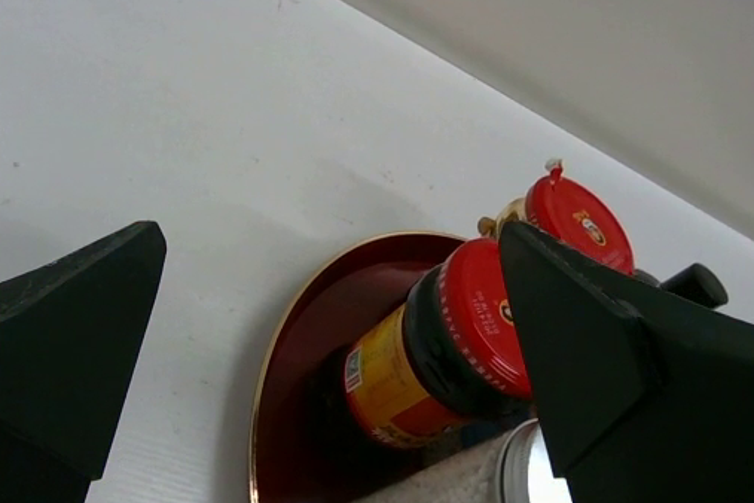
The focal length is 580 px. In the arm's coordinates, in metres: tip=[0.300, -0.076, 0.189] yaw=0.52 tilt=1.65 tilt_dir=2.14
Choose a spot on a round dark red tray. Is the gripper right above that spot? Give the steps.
Round dark red tray: at (353, 292)
Spot straight below the gripper: (139, 449)
Error right in the picture ≈ 0.106 m
Error up in the picture ≈ 0.110 m
Picture right, in the arm's axes = (cos(yaw), sin(yaw)) = (cos(0.52), sin(0.52)) = (0.868, 0.497)
Picture up, in the arm's axes = (-sin(yaw), cos(yaw)) = (-0.497, 0.868)
Move = error right * picture right + error up * picture up = 0.106 * (0.868, 0.497) + 0.110 * (-0.497, 0.868) = (0.037, 0.148) m
Target = tip + move = (0.300, -0.076) + (0.037, 0.148) = (0.337, 0.072) m
Length of the move = sqrt(0.037^2 + 0.148^2) = 0.153 m
Lined up (within 0.02 m)? 0.153 >= 0.02, so no
